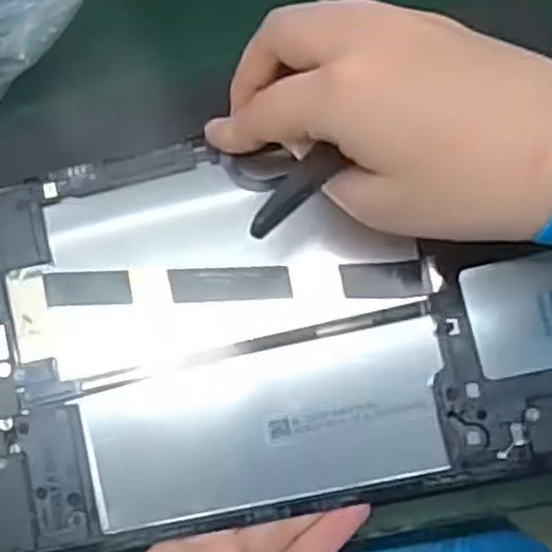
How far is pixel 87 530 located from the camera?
0.27 meters

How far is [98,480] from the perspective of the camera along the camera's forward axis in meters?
0.27

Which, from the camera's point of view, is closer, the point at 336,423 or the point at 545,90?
the point at 545,90

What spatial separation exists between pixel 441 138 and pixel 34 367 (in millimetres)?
166

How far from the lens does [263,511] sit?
270 mm

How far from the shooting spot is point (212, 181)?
298mm

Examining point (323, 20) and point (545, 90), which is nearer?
point (545, 90)

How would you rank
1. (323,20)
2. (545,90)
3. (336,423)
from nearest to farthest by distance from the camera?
(545,90) → (323,20) → (336,423)

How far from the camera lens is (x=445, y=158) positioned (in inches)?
9.11

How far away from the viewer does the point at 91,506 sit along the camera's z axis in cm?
27.0

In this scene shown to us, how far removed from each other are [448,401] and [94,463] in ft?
0.44

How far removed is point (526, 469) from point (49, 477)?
175 mm

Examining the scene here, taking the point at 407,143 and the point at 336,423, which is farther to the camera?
the point at 336,423

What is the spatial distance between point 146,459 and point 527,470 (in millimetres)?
138

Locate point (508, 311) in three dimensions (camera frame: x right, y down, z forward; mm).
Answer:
(83, 15, 291)

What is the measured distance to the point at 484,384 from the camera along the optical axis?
0.930ft

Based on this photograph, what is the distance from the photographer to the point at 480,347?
28.7cm

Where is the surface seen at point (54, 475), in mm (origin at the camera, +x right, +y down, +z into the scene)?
(-85, 77, 270)

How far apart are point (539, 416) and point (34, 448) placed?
186mm

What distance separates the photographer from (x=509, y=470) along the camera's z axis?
0.914 feet

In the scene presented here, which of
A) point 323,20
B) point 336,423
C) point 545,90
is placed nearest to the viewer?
point 545,90

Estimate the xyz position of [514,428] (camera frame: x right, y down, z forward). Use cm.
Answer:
(8.3, 5.6, 28.0)
